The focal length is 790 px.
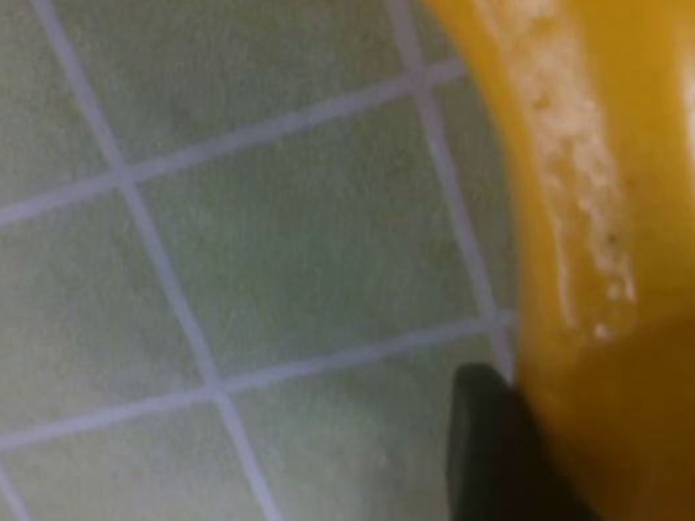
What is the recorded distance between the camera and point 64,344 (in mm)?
133

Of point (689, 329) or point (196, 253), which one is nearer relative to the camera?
point (689, 329)

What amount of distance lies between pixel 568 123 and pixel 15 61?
0.079 metres

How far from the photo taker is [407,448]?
13.5 centimetres

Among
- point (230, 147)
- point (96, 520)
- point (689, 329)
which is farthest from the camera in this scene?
point (96, 520)

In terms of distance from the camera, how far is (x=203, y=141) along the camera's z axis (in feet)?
0.392

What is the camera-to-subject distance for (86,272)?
128mm

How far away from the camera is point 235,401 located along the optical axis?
13.6 centimetres

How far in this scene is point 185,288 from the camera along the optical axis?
128 mm

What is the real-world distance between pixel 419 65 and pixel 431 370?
0.049m

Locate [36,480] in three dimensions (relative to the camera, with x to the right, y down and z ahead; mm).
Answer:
(-57, 40, 144)

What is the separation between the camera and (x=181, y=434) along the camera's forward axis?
13.8cm

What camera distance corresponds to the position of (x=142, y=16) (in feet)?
0.373

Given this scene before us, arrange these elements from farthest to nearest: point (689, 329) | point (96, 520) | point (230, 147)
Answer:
point (96, 520), point (230, 147), point (689, 329)

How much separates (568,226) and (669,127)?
0.051ft

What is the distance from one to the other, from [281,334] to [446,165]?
38mm

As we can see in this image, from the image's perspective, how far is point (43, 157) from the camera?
0.400 feet

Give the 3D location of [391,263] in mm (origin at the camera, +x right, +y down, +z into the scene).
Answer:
(7, 0, 125)

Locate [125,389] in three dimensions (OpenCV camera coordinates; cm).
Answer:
(-3.8, 2.2, 13.6)

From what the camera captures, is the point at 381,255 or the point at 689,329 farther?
the point at 381,255

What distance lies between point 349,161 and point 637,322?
0.046 m

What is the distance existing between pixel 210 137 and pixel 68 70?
23 mm
